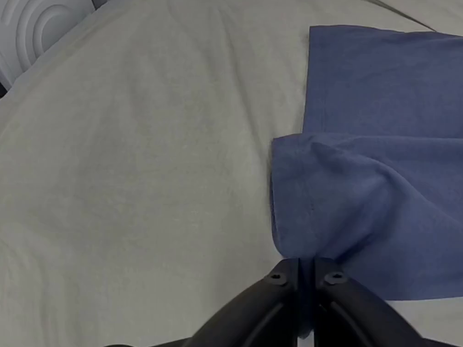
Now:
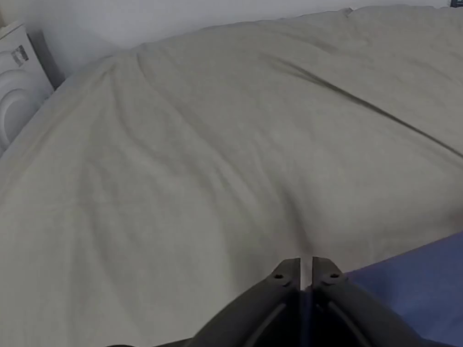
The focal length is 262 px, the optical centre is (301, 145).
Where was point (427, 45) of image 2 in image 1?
out of view
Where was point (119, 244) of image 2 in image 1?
[160, 102]
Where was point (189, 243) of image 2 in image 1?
[240, 98]
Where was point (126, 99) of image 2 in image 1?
[178, 5]
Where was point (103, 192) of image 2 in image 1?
[148, 65]
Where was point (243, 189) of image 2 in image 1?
[301, 61]
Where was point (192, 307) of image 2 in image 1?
[234, 153]
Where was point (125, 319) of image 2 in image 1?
[149, 169]
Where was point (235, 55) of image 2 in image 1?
out of view
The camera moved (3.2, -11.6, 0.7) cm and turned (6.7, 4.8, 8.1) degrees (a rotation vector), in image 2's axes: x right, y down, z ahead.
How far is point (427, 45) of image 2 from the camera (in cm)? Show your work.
Match in image 1: out of view, so can't triangulate
Estimated depth ≈ 57.3 cm
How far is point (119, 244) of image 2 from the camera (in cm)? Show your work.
Match in image 1: (160, 102)
Lens distortion: too large to triangulate
Estimated depth ≈ 25.8 cm
